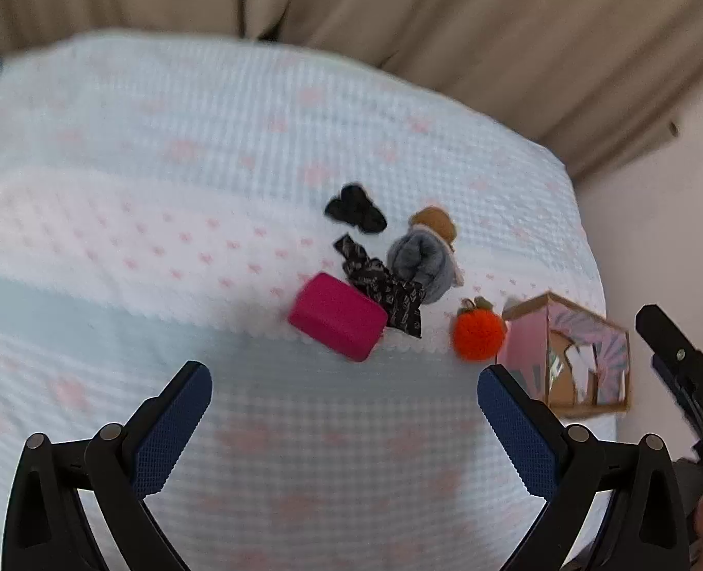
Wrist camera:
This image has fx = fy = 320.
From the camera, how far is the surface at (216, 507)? 263 mm
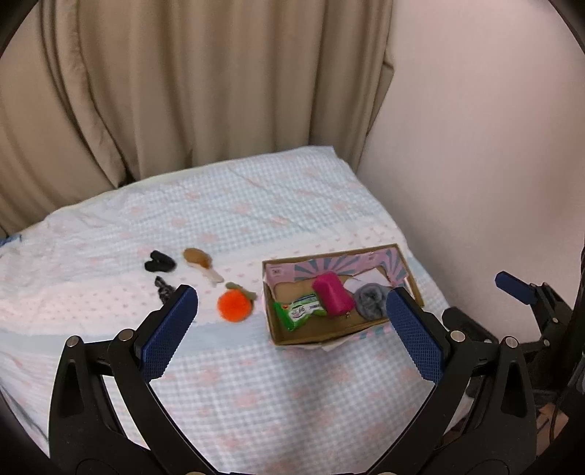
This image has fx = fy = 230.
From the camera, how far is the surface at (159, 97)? 559 mm
